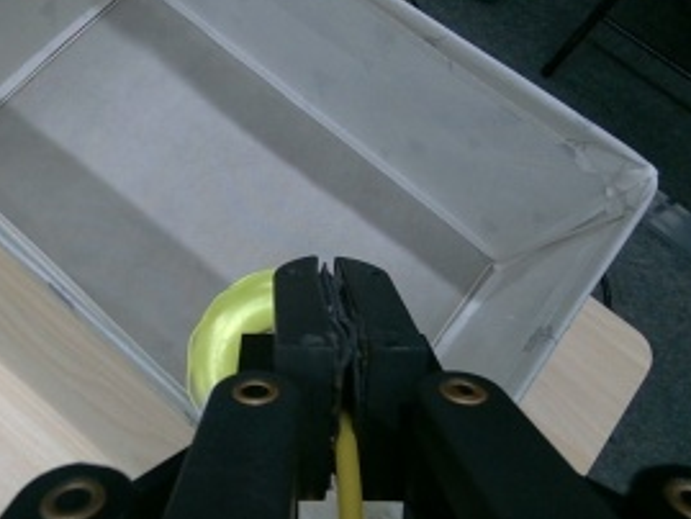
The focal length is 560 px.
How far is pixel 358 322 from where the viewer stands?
0.294 feet

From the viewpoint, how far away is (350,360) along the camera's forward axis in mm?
86

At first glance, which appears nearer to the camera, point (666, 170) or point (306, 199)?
point (306, 199)

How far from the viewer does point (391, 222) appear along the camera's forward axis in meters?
0.52

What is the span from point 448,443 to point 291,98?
1.650 feet

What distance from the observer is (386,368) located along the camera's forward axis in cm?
8.1

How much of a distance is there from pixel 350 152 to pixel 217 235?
0.15 metres

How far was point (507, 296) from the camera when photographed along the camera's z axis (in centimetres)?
44.3

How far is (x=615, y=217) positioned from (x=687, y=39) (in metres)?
1.36

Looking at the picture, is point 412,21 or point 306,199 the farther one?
point 306,199

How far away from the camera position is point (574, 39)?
1.29 meters

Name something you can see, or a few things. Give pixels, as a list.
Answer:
- toy [227,332]
- cord [348,502]

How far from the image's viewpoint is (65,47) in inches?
20.04

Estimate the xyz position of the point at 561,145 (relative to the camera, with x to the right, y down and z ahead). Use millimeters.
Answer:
(136, -73, 375)

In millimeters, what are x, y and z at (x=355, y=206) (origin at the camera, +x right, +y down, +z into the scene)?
(8, -48, 514)

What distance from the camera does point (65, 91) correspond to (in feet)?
1.63

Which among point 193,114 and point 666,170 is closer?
point 193,114

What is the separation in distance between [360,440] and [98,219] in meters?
0.45
